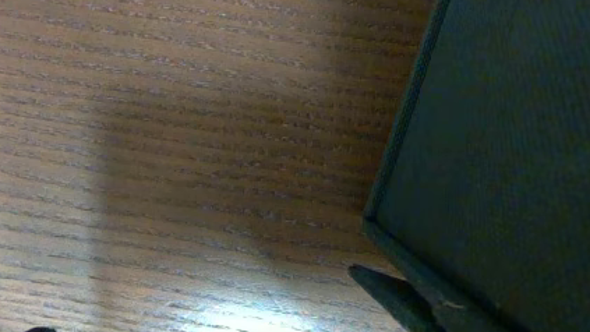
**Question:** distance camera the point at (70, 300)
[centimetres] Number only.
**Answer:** 11.3

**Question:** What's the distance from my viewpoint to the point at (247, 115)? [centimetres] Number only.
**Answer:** 11.2

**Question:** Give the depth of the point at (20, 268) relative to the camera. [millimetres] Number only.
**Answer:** 112

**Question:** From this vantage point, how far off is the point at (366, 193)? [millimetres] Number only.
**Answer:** 114

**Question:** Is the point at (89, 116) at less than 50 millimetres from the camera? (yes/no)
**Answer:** no

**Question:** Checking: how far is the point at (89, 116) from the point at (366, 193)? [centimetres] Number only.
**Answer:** 7.1

